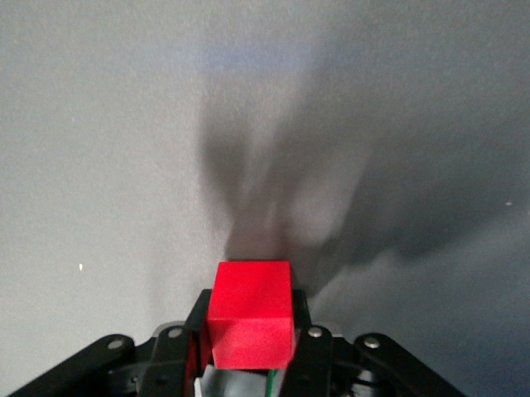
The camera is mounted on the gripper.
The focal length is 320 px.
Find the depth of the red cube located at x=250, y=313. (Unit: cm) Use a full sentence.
From the viewpoint of this photo, the red cube located at x=250, y=313 is 12.8 centimeters away.
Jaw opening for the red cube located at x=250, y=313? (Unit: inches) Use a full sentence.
In reality, the red cube located at x=250, y=313 is 1.4 inches wide.
